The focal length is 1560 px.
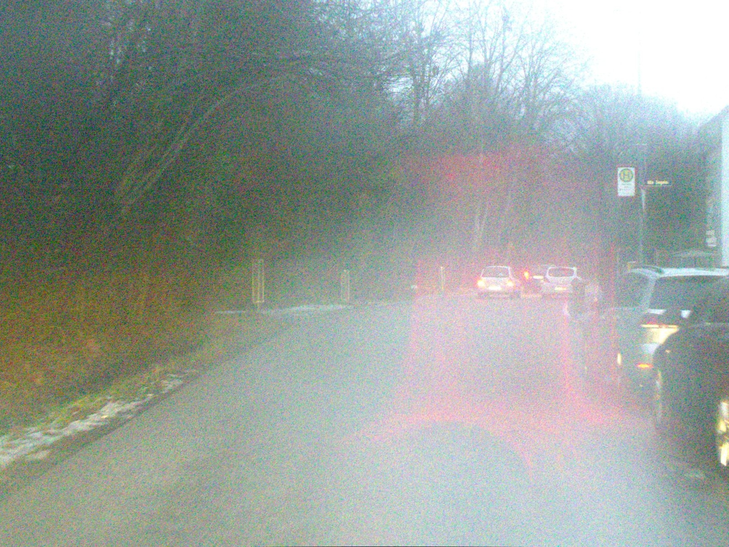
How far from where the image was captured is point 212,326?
104 ft

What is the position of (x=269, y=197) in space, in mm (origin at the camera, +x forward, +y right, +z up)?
(49820, -3017, 2408)

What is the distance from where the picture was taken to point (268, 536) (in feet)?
27.0

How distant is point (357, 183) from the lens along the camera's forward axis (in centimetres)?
5444

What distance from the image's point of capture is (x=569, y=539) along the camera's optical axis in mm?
8380

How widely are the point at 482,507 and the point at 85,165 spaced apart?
15.7 metres

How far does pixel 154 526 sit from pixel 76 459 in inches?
124

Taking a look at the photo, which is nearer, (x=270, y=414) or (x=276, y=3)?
(x=270, y=414)

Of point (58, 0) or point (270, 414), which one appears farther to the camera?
point (58, 0)

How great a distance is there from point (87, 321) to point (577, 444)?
47.3ft

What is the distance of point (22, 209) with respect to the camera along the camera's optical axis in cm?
1906

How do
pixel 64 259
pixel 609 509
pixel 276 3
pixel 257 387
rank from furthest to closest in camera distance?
pixel 276 3, pixel 64 259, pixel 257 387, pixel 609 509

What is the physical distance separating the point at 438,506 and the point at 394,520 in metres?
0.78

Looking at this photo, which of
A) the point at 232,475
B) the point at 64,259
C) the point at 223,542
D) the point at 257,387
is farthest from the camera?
the point at 64,259

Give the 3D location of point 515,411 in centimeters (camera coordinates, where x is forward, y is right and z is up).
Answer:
(1496, 145, -131)

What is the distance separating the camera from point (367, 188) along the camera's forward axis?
57.5 m

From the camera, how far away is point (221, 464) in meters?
11.1

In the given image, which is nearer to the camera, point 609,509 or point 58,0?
point 609,509

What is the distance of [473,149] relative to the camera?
3095 inches

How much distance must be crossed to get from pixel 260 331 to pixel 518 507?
19577mm

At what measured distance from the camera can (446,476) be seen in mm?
10750

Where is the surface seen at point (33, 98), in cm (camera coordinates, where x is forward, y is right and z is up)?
(1949, -412, 217)

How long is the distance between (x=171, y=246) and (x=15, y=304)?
1024 cm
